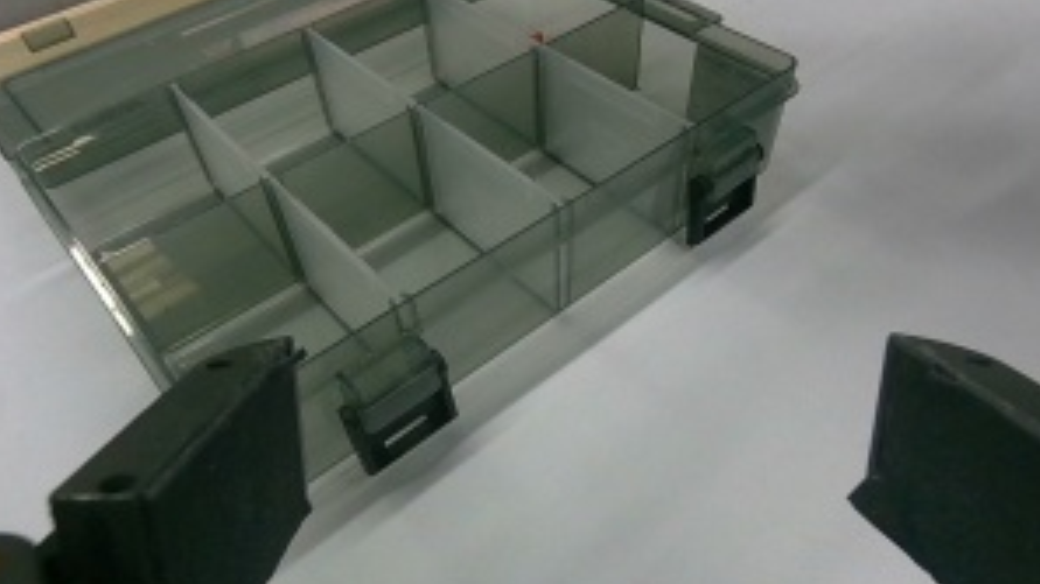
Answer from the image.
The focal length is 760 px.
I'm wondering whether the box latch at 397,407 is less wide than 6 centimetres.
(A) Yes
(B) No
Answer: (A) Yes
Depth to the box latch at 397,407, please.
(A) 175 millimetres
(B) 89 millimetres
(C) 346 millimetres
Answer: (A) 175 millimetres
